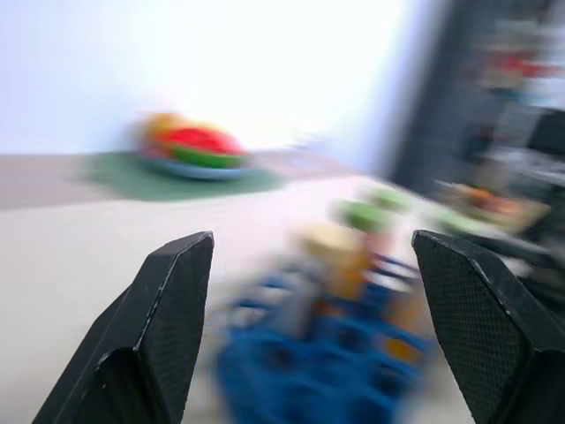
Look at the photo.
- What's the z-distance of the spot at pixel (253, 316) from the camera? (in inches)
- 10.0 inches
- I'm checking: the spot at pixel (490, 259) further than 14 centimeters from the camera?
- no
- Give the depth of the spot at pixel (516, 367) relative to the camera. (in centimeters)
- 6.0 centimeters
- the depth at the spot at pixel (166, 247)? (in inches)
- 3.3 inches
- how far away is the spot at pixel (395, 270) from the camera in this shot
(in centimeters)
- 35.3 centimeters
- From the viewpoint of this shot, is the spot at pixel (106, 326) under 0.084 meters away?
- yes
